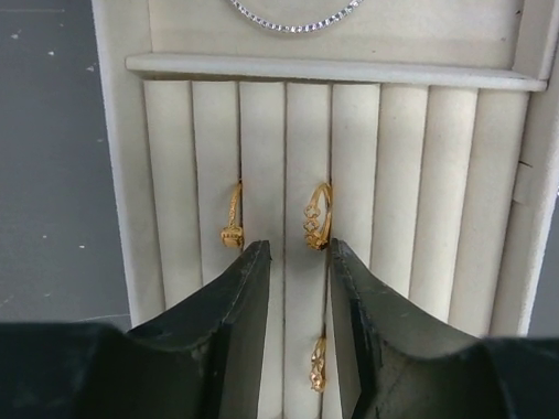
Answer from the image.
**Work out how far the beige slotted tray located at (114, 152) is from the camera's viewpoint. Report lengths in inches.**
5.5 inches or so.

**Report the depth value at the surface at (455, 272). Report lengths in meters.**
Estimated at 0.147 meters.

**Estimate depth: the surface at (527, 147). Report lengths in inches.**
5.2 inches.

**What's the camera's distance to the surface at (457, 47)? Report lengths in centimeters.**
Around 13.4 centimeters.

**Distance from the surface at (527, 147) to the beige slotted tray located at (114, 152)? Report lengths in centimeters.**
Best guess: 13.2 centimeters.

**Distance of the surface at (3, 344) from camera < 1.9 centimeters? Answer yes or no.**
No.

